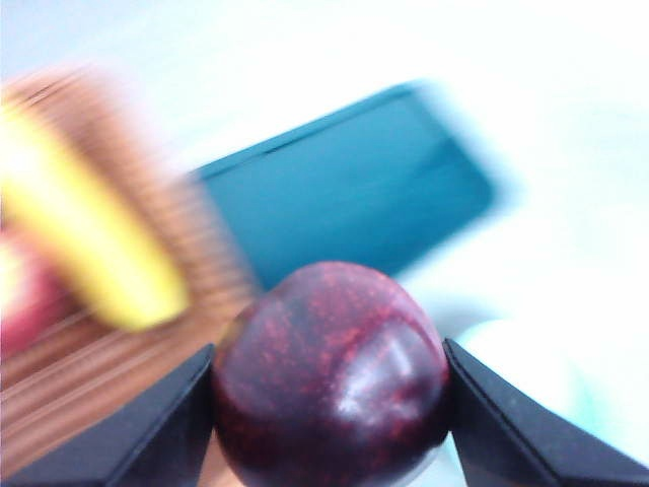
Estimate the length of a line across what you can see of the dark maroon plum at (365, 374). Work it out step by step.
Actual span ≈ 5.2 cm
Opposite edges: (213, 374), (448, 374)
Apparent span = 448 - 213 = 235 px
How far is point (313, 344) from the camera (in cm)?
9.6
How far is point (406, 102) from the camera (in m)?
0.463
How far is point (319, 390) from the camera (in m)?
0.090
